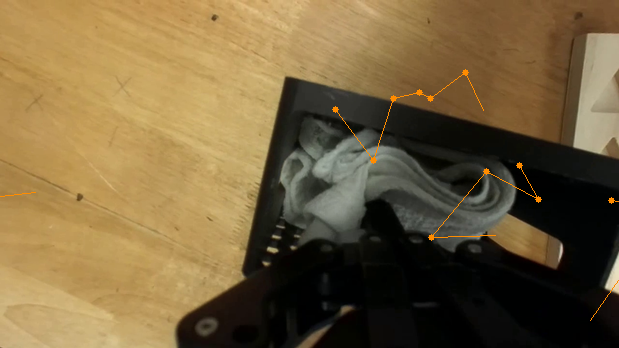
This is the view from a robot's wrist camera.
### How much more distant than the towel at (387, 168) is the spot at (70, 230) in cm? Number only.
11.5

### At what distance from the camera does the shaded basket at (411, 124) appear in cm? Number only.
12.4

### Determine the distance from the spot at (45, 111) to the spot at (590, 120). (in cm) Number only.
38.5

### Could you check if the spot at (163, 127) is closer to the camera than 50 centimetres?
Yes.

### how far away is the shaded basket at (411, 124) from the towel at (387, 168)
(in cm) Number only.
3.9

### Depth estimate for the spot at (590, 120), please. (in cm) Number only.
24.0

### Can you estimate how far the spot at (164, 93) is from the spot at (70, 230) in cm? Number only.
13.1

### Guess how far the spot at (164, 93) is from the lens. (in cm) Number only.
25.8

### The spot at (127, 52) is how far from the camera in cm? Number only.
25.5

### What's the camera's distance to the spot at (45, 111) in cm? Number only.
26.3

